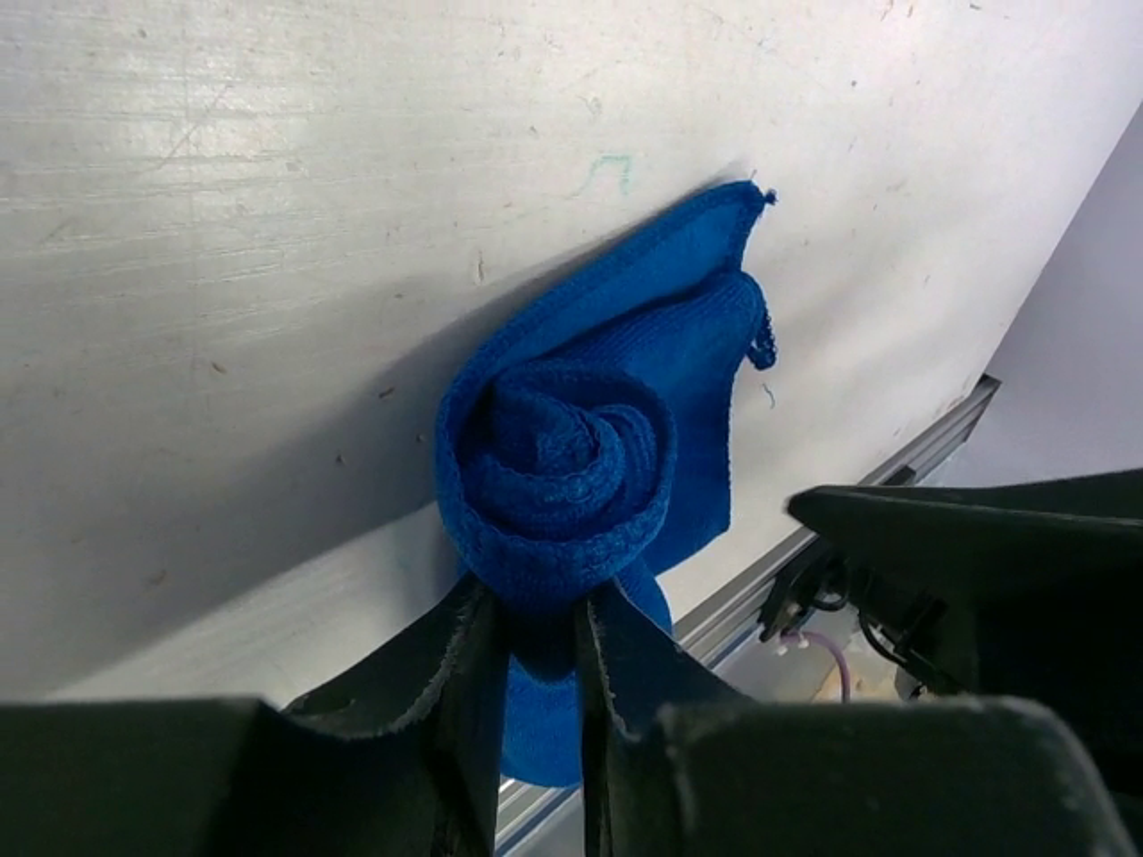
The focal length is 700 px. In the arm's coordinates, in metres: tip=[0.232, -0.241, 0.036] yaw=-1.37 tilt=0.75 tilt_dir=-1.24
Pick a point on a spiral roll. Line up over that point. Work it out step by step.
Spiral roll: pixel (558, 468)
Going straight down, the gripper lands at: (465, 477)
Error right in the image ≈ 0.000 m
Error up in the image ≈ 0.029 m
Image right, in the arm's axes = (cos(yaw), sin(yaw)) = (cos(-1.37), sin(-1.37)) = (0.199, -0.980)
Image up, in the arm's axes = (-sin(yaw), cos(yaw)) = (0.980, 0.199)
Move = error right × image right + error up × image up = 0.000 × (0.199, -0.980) + 0.029 × (0.980, 0.199) = (0.028, 0.006) m
Goal = tip + move = (0.232, -0.241) + (0.028, 0.006) = (0.260, -0.235) m
Distance to move = √(0.028² + 0.006²) = 0.029 m
Already lined up (within 0.02 m)? 0.029 ≥ 0.02, so no
